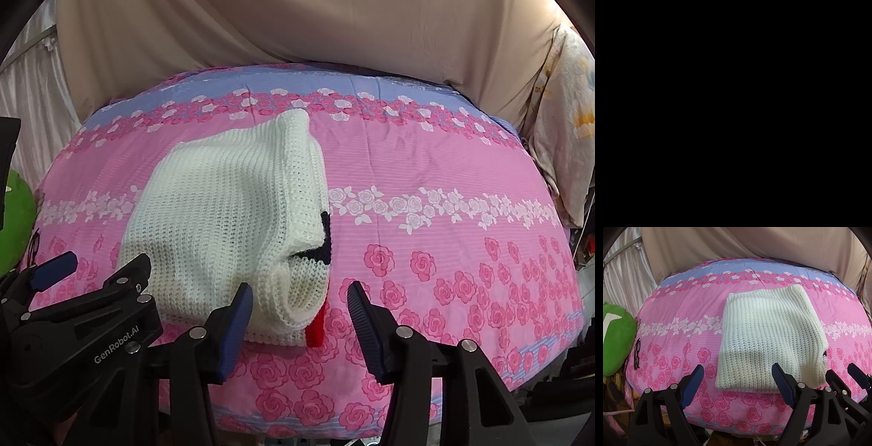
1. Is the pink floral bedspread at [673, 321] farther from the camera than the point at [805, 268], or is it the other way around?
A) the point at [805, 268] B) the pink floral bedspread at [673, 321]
A
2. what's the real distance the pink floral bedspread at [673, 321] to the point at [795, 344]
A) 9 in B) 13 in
B
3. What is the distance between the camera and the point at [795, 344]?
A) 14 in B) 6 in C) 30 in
B
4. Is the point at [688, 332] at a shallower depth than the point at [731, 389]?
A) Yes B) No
B
